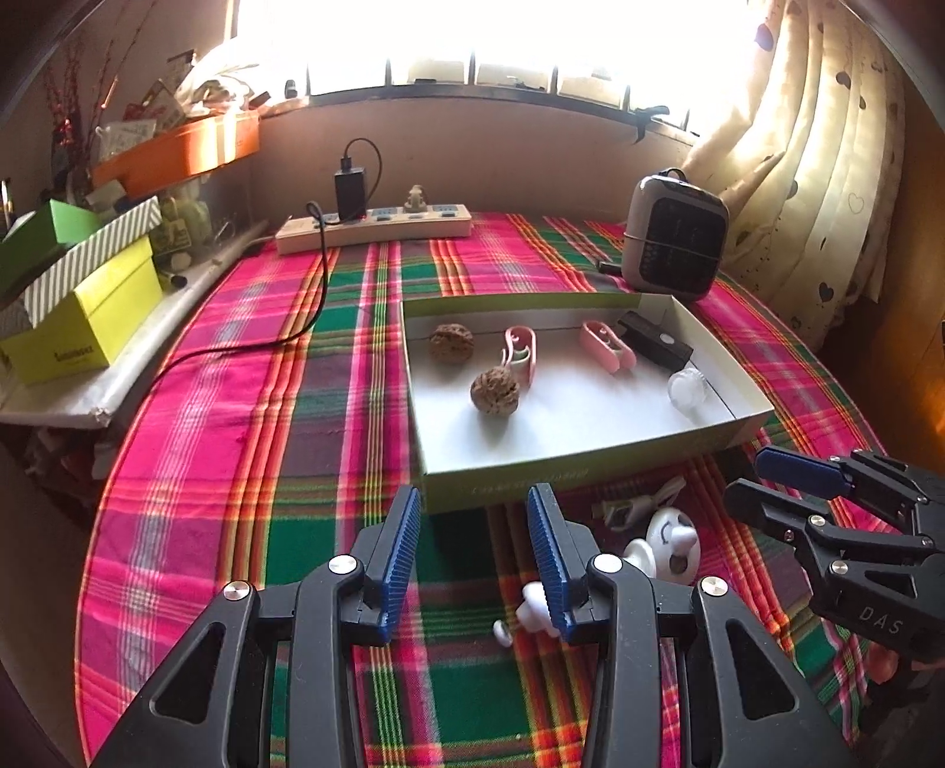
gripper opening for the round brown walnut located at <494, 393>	2.7 cm
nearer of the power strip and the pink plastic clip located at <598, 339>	the pink plastic clip
